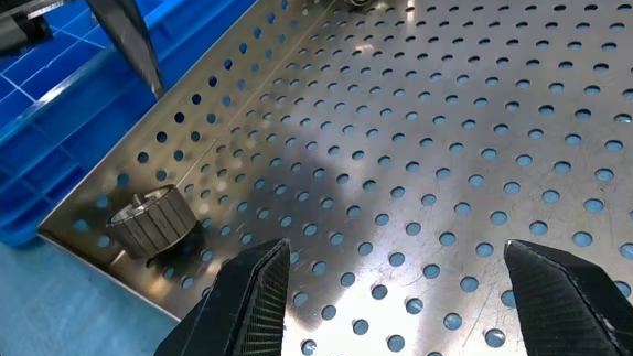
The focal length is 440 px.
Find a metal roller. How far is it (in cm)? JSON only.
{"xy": [158, 218], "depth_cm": 19.8}
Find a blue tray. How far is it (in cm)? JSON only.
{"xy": [72, 95], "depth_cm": 23.0}
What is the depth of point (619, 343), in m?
0.064
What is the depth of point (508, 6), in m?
0.248
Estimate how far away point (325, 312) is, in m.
0.172
